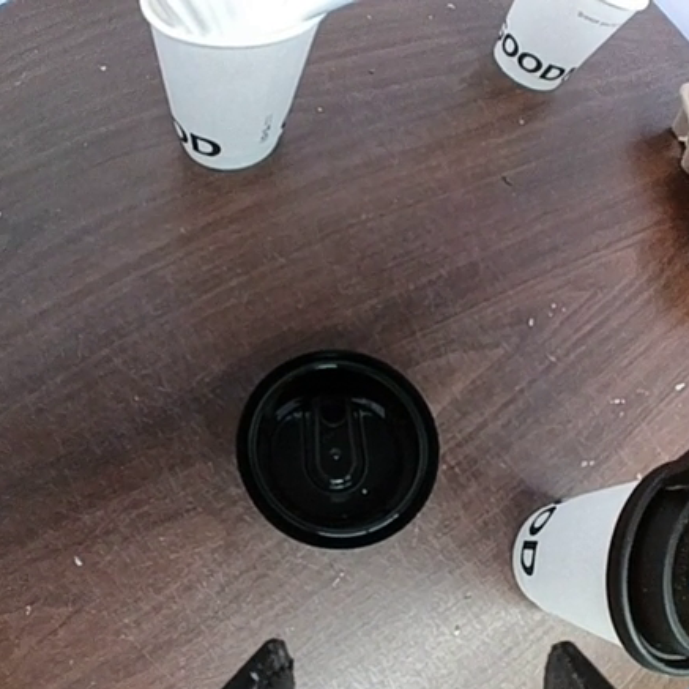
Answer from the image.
| distance from fingertips to the black lid at pixel (339, 440) (inches) | 6.2 |
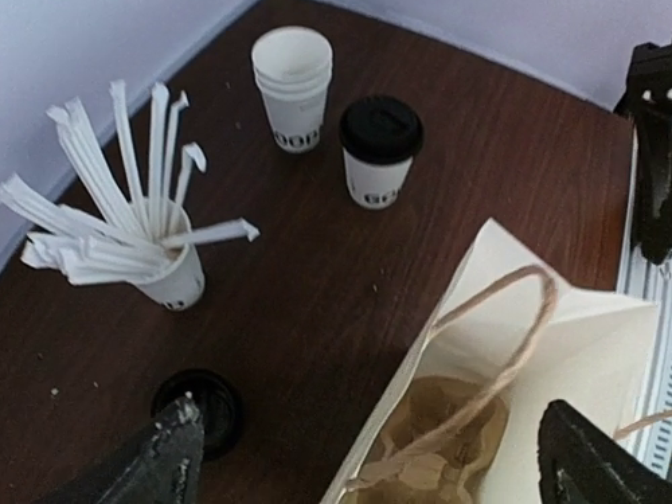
| distance from fingertips to the black lid at pixel (379, 128) (inches) | 14.8 |
